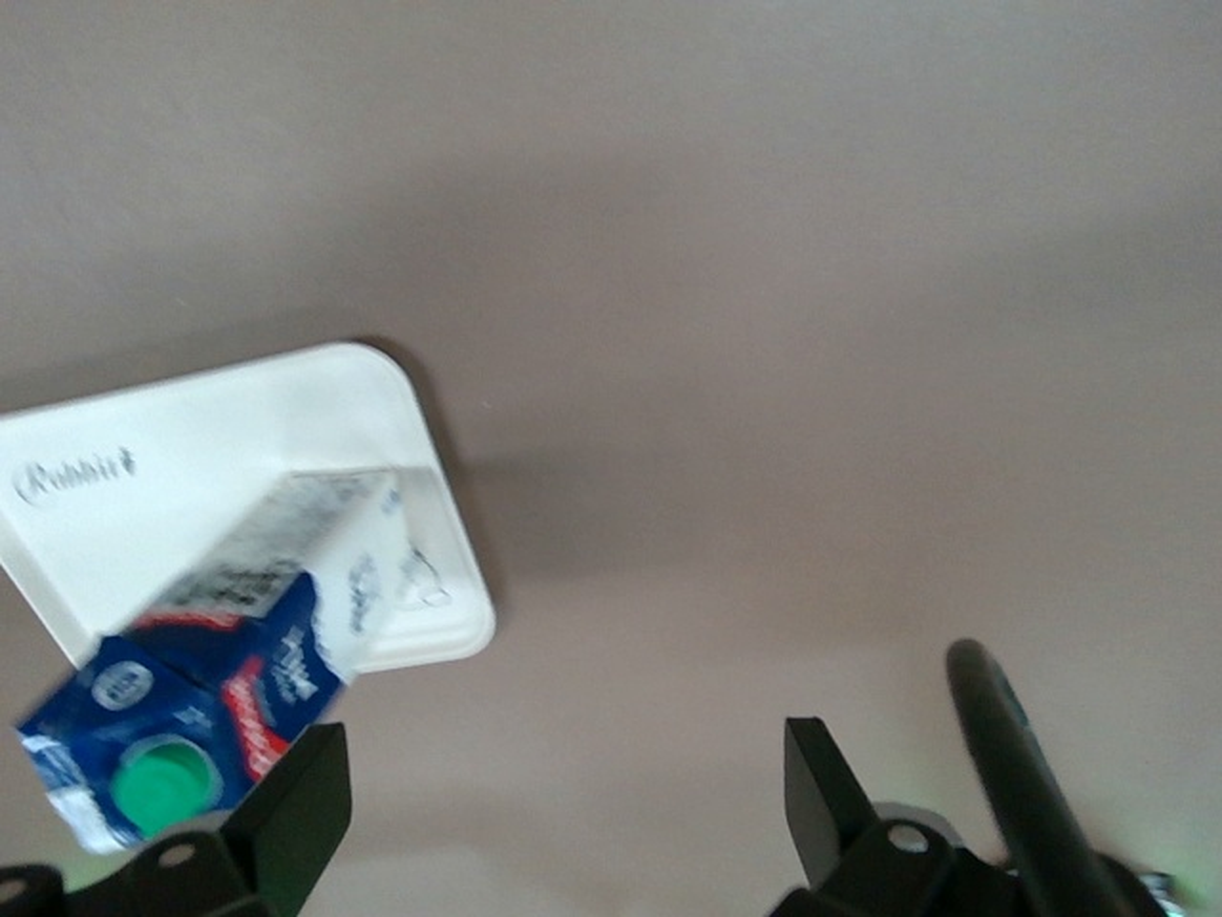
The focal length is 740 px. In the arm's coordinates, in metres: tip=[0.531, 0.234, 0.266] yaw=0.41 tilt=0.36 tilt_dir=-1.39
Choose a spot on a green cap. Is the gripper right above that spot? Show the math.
Green cap: pixel (163, 788)
Going straight down, the gripper lands at: (630, 351)
Offset right in the image ≈ -0.163 m
Offset up in the image ≈ -0.102 m
Image right, in the arm's axes = (cos(yaw), sin(yaw)) = (cos(0.41), sin(0.41)) = (0.917, 0.399)
Image up, in the arm's axes = (-sin(yaw), cos(yaw)) = (-0.399, 0.917)
Move = offset right × image right + offset up × image up = -0.163 × (0.917, 0.399) + (-0.102) × (-0.399, 0.917) = (-0.109, -0.159) m
Target = tip + move = (0.531, 0.234) + (-0.109, -0.159) = (0.422, 0.075) m
Distance to move = √((-0.109)² + (-0.159)²) = 0.193 m
Lined up (within 0.02 m)? 0.193 ≥ 0.02, so no
